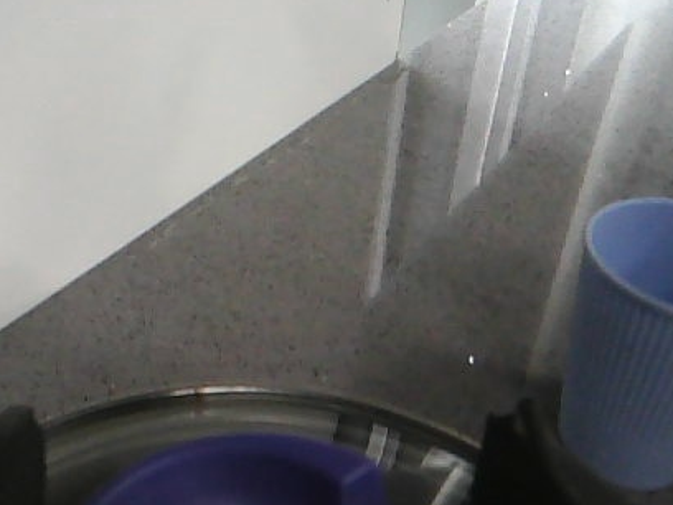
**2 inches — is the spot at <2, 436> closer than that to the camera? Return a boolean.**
false

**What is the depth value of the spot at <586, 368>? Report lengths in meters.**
0.359 meters

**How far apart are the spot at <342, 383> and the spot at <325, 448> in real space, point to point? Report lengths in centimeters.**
28.2 centimeters

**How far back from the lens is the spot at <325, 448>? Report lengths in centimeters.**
13.0 centimeters

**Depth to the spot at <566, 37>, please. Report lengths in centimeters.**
82.7 centimeters

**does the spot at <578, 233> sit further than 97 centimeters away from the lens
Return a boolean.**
false

